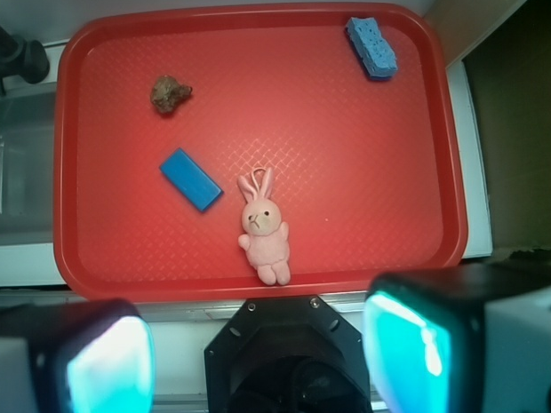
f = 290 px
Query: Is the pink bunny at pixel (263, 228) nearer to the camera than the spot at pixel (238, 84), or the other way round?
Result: I'd say the pink bunny at pixel (263, 228).
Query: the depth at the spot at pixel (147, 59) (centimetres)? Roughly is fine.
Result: 30 cm, roughly.
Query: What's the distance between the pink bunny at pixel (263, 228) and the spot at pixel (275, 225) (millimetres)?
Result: My estimate is 11 mm.
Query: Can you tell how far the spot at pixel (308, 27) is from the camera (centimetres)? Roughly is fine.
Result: Maybe 31 cm.
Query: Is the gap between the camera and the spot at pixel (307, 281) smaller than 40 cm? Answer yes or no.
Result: yes
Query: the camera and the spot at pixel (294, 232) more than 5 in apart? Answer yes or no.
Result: yes
